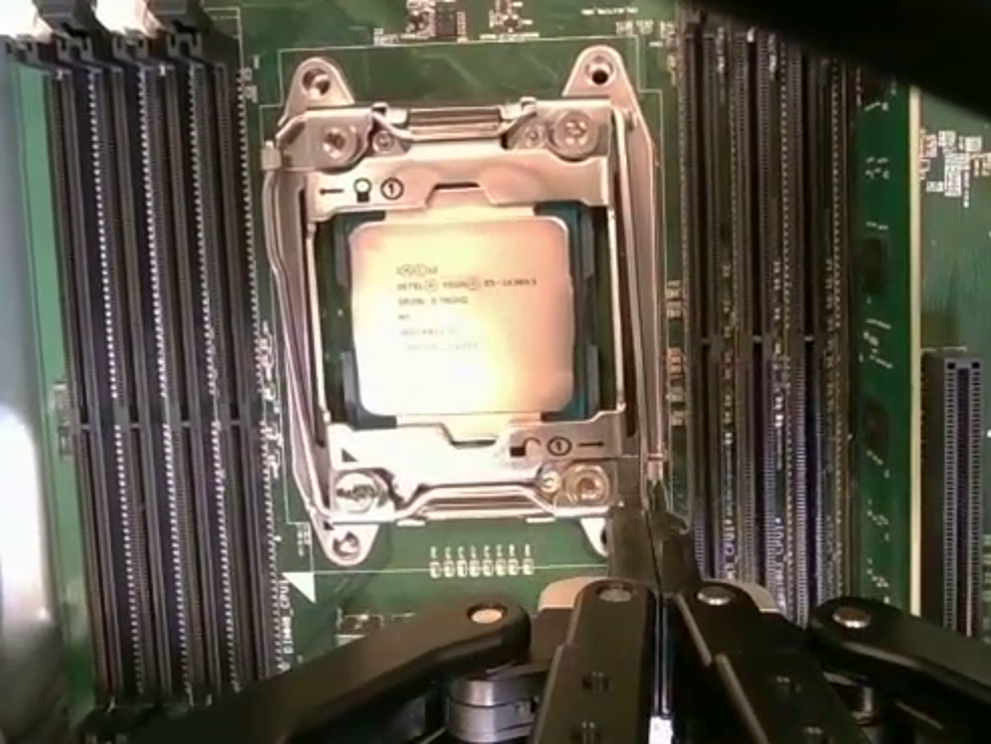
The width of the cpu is 4 cm.
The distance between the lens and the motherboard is 13 cm.
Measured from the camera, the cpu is 15 cm away.
